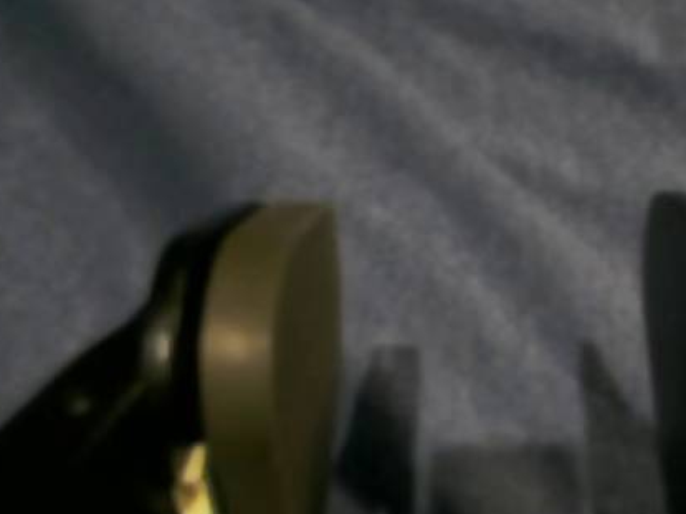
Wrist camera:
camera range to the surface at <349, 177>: 267 millimetres.
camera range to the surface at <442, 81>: 285 millimetres.
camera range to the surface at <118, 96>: 285 millimetres.
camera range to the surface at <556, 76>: 284 millimetres.
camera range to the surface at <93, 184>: 276 millimetres.
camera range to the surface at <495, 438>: 229 millimetres.
